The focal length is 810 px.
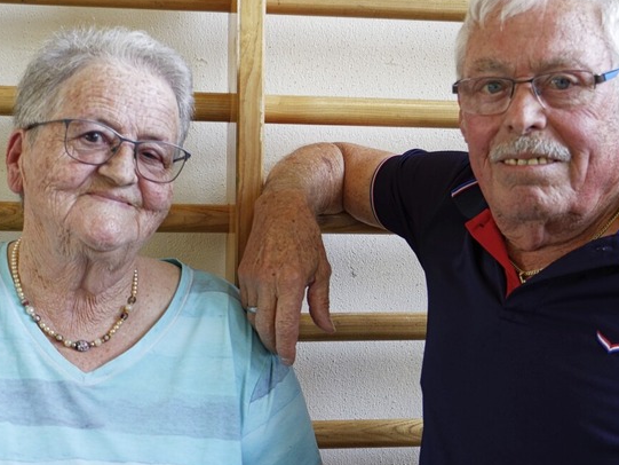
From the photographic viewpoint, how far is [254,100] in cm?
122

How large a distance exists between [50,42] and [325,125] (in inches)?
20.1

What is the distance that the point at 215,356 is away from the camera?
1.14 metres

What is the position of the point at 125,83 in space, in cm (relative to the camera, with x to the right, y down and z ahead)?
(-24, -20, 107)

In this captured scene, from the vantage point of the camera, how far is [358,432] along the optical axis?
4.57 feet

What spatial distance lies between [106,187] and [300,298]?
302 mm

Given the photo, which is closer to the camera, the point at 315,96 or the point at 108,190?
the point at 108,190

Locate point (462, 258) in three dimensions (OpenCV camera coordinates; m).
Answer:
(0.21, 0.04, 1.13)

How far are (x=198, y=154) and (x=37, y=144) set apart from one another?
420mm

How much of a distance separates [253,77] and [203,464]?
0.56m

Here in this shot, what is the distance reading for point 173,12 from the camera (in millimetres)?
1406

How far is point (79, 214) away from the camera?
103cm

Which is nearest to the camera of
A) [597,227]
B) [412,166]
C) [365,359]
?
[597,227]

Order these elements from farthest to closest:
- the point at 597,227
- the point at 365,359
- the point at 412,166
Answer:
the point at 365,359
the point at 412,166
the point at 597,227

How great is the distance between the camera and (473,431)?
1054 mm

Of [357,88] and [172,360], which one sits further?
[357,88]

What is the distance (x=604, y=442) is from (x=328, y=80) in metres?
0.79

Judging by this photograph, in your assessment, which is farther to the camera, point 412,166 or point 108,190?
point 412,166

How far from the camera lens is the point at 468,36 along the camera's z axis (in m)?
1.06

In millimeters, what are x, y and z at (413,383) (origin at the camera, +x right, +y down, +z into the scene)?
(198, 286, 1547)

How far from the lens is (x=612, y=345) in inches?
37.0

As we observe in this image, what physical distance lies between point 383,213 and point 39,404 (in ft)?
1.90

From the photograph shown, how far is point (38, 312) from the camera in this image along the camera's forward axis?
1.11 meters
